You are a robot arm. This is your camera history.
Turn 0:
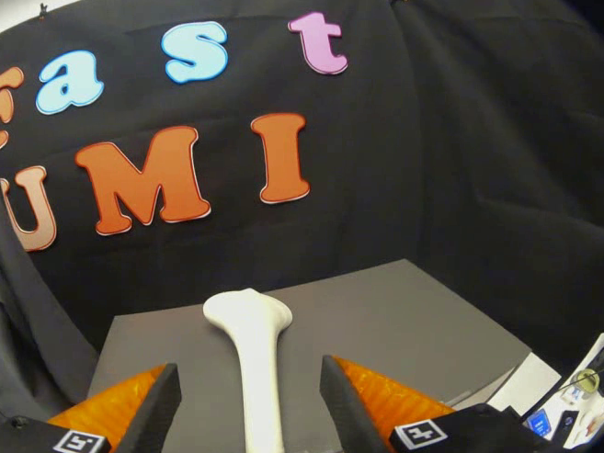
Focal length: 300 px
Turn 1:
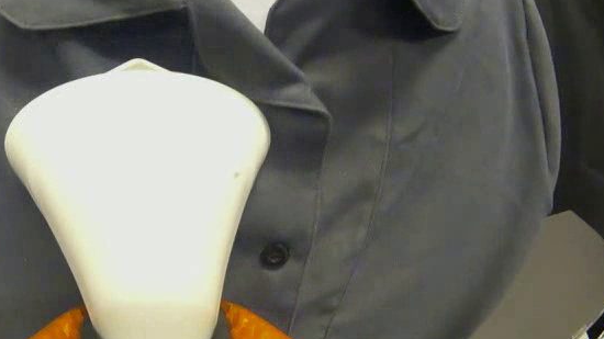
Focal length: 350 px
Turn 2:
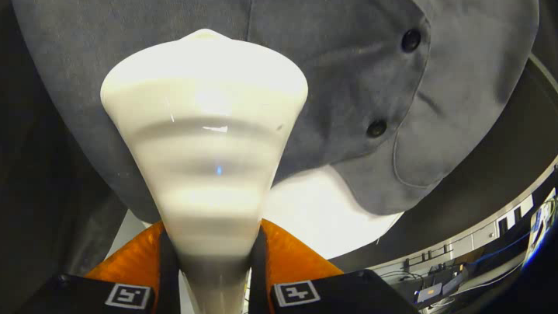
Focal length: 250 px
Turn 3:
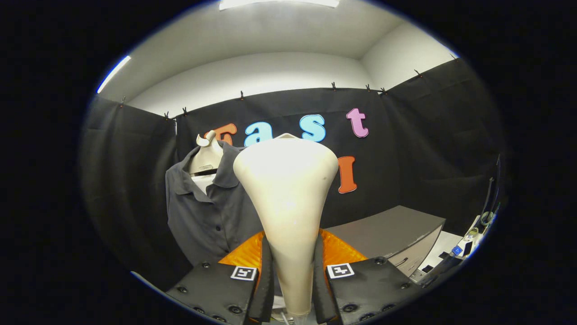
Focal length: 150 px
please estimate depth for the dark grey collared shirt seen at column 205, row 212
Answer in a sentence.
The dark grey collared shirt seen at column 205, row 212 sits about 36.8 cm away.
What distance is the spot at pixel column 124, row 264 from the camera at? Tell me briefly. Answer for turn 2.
About 9.2 cm.
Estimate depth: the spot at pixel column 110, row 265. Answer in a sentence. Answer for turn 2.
I'd estimate 8.8 cm.
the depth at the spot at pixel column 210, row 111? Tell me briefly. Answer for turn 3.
Depth: 102.6 cm.
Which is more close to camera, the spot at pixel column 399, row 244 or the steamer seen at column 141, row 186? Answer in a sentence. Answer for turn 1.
The steamer seen at column 141, row 186 is nearer the lens.
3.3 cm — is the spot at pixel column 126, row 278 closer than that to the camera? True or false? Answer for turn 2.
False
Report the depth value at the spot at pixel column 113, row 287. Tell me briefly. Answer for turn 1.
Estimated at 10.0 cm.
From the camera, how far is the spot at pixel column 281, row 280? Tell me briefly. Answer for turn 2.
Somewhere near 9.8 cm.
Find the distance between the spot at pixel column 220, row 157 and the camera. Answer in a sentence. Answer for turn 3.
I'd say 41.7 cm.
